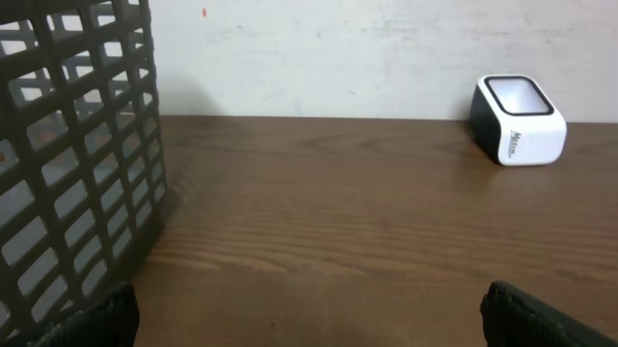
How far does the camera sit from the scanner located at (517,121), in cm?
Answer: ~45.3 centimetres.
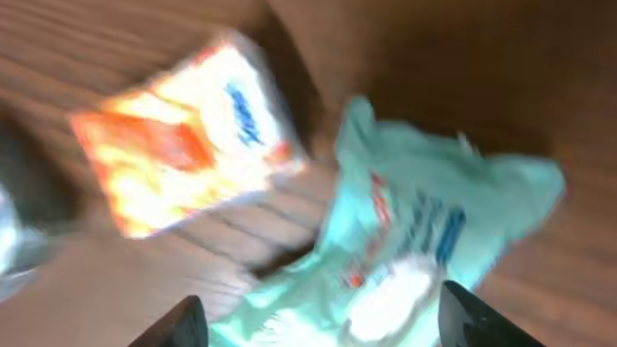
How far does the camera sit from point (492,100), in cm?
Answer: ~14.2 centimetres.
